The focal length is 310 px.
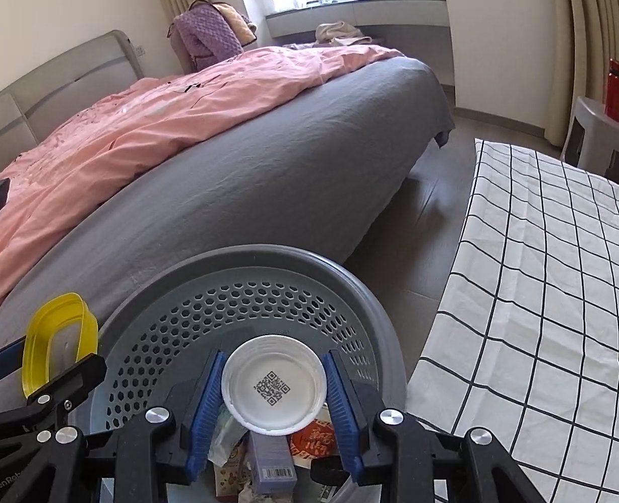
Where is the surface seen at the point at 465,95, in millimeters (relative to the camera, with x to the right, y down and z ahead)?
(958, -949, 1526)

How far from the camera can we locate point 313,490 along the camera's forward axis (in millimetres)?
307

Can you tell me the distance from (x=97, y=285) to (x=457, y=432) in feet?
1.170

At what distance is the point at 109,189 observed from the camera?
389mm

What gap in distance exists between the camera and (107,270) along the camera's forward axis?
290mm

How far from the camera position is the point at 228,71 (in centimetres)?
79.9

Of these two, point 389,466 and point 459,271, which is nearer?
point 389,466

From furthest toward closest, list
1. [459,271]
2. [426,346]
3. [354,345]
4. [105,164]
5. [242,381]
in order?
[105,164]
[354,345]
[459,271]
[426,346]
[242,381]

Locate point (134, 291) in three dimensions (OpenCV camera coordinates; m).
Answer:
(-0.168, 0.036, 0.263)

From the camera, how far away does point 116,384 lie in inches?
9.06

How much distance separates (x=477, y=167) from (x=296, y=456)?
1.345 feet

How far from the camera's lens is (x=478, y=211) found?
0.899ft

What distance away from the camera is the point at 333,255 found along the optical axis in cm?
56.7

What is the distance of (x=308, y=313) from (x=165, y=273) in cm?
14.3

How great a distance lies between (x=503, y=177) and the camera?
0.320m

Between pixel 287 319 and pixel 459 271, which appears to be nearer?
pixel 459 271

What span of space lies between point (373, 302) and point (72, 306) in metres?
0.202
